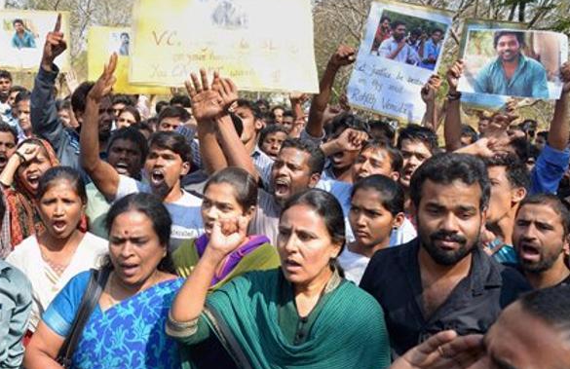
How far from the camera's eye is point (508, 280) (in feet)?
9.02

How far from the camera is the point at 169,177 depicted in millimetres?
4474

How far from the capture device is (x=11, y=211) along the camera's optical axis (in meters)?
4.16

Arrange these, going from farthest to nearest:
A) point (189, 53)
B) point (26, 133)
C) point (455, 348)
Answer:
point (26, 133)
point (189, 53)
point (455, 348)

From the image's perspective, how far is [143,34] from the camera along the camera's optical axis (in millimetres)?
4744

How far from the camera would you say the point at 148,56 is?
4724mm

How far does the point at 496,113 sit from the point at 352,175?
51.9 inches

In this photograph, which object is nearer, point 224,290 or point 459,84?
point 224,290

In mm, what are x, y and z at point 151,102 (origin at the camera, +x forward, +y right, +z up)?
(12792, -2095, 1285)

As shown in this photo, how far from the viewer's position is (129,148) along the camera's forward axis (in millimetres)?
4992

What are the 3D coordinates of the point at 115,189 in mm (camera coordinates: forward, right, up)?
(4365, -908, -26)

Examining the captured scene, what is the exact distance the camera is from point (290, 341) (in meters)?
2.74

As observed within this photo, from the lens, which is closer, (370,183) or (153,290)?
(153,290)

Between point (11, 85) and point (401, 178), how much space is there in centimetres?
749

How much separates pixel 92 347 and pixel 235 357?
0.51 meters

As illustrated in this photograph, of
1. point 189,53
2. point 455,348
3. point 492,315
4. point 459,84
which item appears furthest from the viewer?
point 459,84

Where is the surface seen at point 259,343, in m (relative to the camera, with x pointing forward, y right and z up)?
(2.77, -0.09, -0.54)

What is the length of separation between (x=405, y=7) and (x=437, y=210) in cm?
387

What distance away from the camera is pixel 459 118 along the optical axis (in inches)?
214

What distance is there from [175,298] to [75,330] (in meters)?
0.41

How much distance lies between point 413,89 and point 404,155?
4.41 ft

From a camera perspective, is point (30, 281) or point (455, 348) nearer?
point (455, 348)

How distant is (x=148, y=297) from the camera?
2.97 meters
